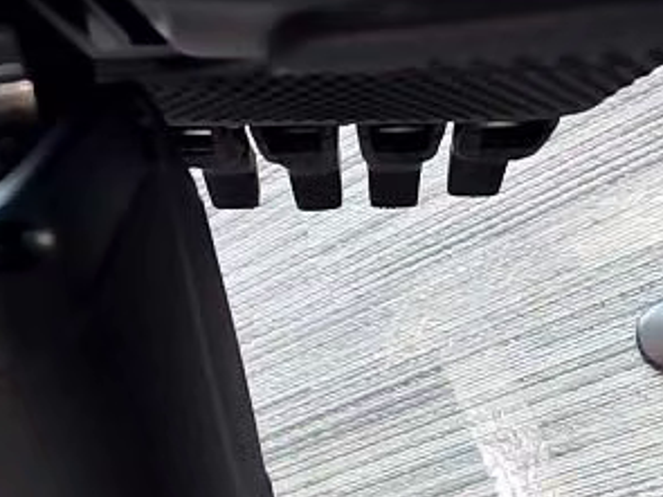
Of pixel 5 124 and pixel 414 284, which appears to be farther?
pixel 414 284

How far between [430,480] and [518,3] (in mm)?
581

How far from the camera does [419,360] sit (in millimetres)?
594

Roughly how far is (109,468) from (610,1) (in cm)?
5.0

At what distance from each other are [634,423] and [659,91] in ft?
0.857

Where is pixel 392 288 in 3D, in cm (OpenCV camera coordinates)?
(5.4, 3.7, 60.8)

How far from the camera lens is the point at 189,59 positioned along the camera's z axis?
0.189 ft

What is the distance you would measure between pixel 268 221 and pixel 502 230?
223 millimetres

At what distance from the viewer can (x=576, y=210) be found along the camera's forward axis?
1.825ft

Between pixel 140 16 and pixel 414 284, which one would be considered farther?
pixel 414 284

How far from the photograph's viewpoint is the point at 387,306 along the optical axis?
609mm

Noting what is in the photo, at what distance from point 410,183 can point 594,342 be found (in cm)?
46.7

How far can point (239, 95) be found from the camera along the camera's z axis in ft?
0.233

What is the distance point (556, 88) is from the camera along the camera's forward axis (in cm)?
7.0

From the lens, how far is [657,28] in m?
0.054

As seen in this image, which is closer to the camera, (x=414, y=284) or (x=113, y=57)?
(x=113, y=57)

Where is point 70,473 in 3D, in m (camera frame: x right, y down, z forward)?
(-0.019, 0.016, 0.047)

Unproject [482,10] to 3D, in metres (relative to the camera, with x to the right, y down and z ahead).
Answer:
(0.011, -0.017, 0.050)

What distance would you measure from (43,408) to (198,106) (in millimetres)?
37

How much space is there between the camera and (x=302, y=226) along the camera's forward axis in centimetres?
64.6

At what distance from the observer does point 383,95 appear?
74 millimetres
